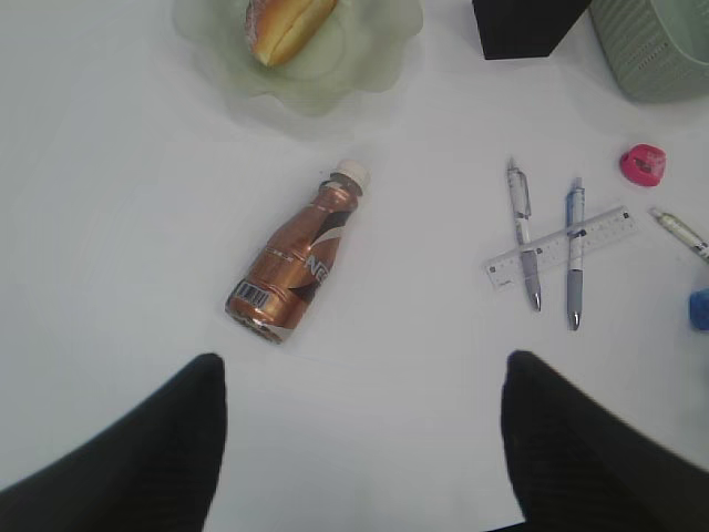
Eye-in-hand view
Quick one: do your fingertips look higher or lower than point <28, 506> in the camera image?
higher
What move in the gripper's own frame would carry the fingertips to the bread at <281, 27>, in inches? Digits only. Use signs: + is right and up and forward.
-2.7, +3.2, +16.1
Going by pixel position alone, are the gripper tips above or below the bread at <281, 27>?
below
